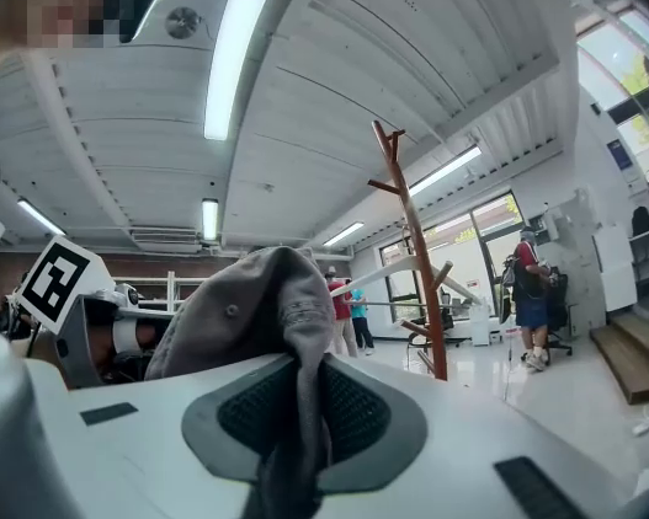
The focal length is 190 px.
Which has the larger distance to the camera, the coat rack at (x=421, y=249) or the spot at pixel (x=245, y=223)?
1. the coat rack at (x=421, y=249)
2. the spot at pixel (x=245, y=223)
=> 2
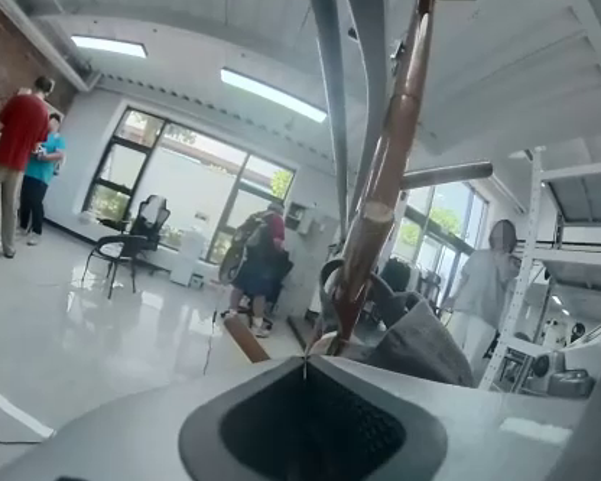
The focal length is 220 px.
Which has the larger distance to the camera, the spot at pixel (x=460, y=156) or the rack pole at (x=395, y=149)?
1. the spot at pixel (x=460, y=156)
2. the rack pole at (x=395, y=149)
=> 1
